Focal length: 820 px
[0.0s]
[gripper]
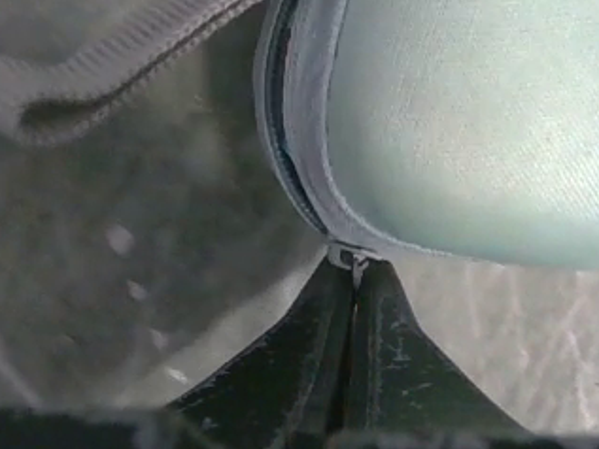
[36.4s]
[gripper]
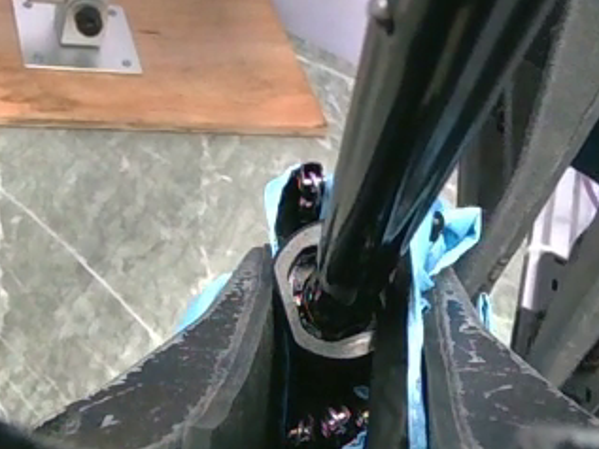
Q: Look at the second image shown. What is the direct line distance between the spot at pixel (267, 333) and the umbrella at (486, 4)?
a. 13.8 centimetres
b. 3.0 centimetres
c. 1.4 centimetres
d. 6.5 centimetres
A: d
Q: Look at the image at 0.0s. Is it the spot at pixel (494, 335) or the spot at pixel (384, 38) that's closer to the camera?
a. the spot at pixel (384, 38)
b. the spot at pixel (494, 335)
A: a
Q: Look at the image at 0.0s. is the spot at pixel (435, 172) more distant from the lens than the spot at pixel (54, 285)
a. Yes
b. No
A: b
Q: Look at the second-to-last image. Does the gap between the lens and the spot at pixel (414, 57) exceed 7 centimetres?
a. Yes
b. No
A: a
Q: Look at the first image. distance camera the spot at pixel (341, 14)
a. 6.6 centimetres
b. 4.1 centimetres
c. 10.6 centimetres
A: c
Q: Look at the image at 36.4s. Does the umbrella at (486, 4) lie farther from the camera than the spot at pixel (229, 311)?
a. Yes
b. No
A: b
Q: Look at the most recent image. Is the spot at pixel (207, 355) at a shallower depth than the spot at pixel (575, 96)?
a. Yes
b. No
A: a
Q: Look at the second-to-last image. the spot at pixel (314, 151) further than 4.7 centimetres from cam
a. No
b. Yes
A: b
